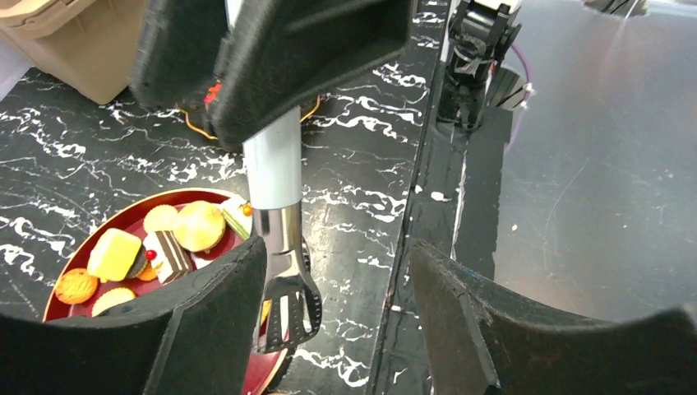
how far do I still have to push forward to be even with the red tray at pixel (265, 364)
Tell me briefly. 3.4 cm.
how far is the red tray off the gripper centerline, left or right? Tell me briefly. Roughly 8.6 cm to the left for the red tray.
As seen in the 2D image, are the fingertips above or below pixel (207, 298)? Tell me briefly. The fingertips appear above pixel (207, 298) in the 2D image.
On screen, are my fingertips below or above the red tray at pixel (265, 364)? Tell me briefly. The fingertips appear above the red tray at pixel (265, 364) in the image.
